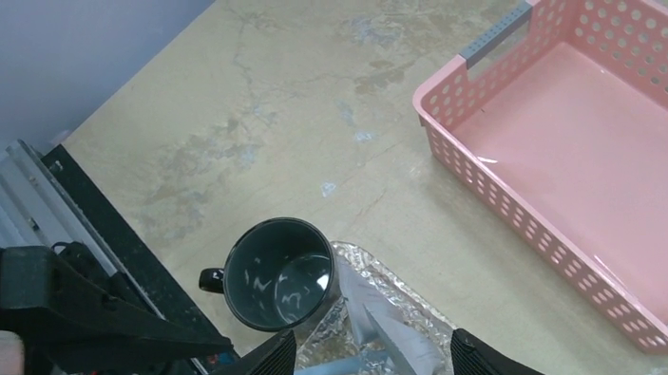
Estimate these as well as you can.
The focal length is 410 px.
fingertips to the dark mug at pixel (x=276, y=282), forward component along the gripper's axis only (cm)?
Around 17.8 centimeters
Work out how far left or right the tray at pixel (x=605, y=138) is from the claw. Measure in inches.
Right by 8.8 inches
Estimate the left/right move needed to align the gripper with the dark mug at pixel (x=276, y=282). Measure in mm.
Left by 94 millimeters
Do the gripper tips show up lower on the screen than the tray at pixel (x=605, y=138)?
Yes
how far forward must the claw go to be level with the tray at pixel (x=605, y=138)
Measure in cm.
Around 26.8 centimeters
